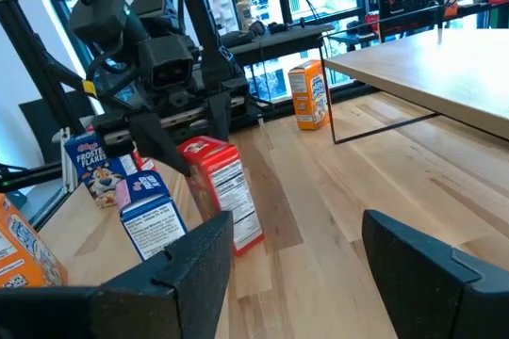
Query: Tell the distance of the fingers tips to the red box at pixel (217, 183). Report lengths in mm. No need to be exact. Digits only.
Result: 195
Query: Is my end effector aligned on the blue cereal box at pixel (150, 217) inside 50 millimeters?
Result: No
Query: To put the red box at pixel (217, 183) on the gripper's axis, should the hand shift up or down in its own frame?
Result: down
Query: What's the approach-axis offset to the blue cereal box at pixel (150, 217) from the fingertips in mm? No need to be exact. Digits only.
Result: 110
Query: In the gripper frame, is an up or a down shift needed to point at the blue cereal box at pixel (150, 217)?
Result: down
